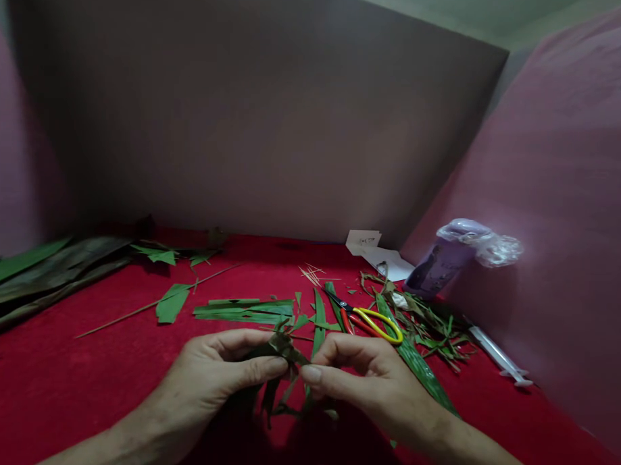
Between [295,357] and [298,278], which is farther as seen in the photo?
[298,278]

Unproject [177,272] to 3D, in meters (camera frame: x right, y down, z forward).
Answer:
(-0.248, 0.099, 0.392)

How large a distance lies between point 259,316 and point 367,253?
1.230 ft

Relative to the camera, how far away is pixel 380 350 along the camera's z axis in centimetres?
17.7

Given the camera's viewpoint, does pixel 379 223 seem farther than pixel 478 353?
Yes

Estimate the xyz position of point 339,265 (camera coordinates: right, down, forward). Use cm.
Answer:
(7.0, 10.6, 51.8)

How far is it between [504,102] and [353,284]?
55.8 centimetres

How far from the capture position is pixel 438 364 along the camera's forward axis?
303mm

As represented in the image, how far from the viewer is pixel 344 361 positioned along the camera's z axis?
193 millimetres

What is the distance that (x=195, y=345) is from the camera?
0.571 feet

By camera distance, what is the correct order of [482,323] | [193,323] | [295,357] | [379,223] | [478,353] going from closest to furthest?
1. [295,357]
2. [193,323]
3. [478,353]
4. [482,323]
5. [379,223]

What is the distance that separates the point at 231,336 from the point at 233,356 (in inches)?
1.06

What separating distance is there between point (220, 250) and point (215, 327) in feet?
0.756

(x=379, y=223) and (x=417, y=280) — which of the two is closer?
(x=417, y=280)

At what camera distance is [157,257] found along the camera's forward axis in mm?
385

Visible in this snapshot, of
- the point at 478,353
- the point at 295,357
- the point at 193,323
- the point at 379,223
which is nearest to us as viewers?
the point at 295,357

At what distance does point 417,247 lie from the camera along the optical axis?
1.906 feet

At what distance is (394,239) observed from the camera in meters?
0.646

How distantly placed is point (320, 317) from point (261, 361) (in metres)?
0.181

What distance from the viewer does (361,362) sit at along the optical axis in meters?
0.184

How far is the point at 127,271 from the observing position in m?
0.374

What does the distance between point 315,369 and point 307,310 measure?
0.184 metres

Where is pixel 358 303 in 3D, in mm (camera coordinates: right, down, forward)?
(89, 178, 396)
